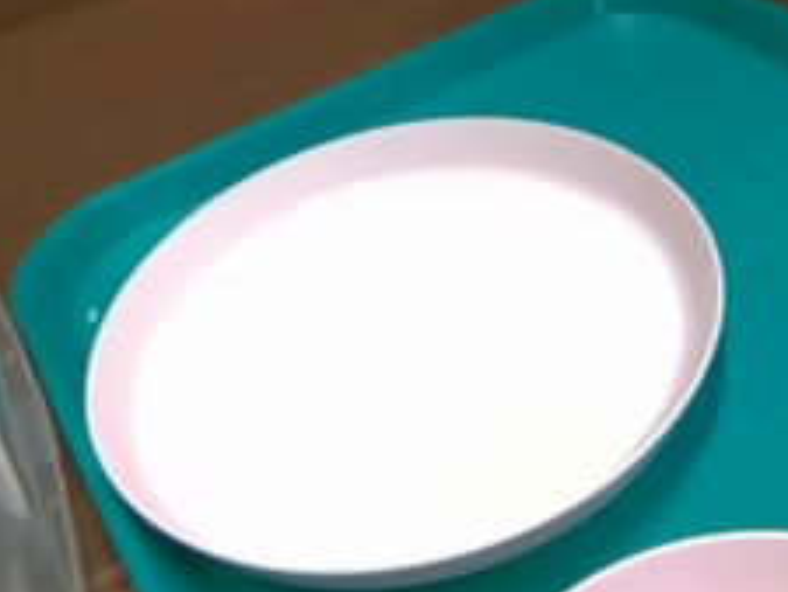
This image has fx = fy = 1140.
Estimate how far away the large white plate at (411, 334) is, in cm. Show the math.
Real size ≈ 18.3 cm
Edge pixels: (91, 433), (719, 275)
Apparent size = √((719 − 91)² + (433 − 275)²) = 648 px
Distance from the camera = focal length × real size ÷ apparent size = 1140 × 18.3 ÷ 648 = 32.2 cm
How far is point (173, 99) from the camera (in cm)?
50.0
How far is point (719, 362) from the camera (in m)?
0.325
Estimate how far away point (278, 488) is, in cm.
30.8
